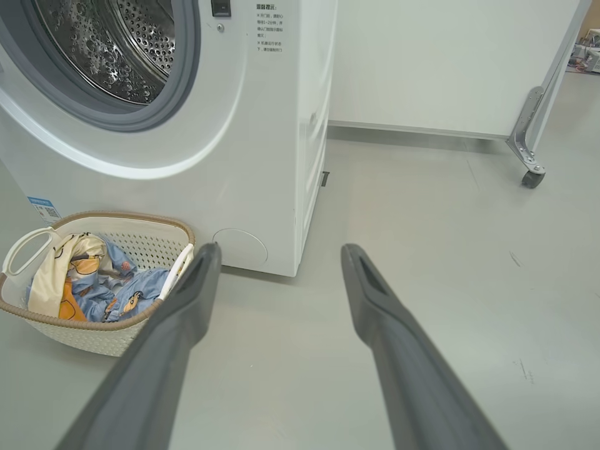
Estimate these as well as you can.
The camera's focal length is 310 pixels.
* **the point at (x=598, y=248) z-depth:** 71.4 centimeters
* **the point at (x=235, y=339) z-depth:** 50.8 centimeters
* **the point at (x=175, y=221) z-depth:** 52.3 centimeters
* **the point at (x=429, y=233) z-depth:** 73.8 centimeters
* **the point at (x=593, y=169) z-depth:** 99.4 centimeters
